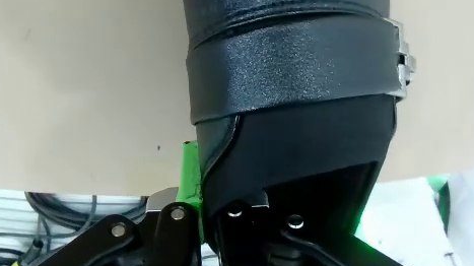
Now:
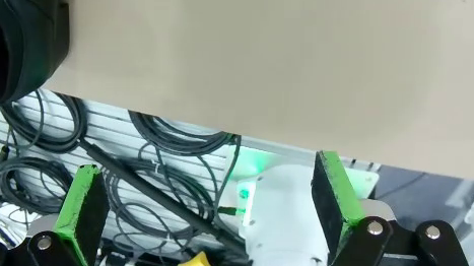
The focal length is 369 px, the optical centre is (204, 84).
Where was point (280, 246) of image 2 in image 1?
[423, 256]
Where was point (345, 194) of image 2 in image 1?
on the gripper
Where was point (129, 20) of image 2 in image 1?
hidden
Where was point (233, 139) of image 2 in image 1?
hidden
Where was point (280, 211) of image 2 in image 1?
[405, 223]
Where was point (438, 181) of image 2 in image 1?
hidden
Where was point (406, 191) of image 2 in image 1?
hidden
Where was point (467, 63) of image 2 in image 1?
out of view
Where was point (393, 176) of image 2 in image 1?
hidden
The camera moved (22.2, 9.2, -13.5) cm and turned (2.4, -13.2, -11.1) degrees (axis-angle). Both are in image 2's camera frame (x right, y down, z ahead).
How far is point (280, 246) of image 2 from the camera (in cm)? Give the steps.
Match in image 1: (423, 256)
Lens distortion: too large to triangulate
Estimated depth ≈ 44.7 cm
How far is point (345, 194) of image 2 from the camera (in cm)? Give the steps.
Match in image 1: it moves with the camera, so can't triangulate
Estimated depth ≈ 10.3 cm
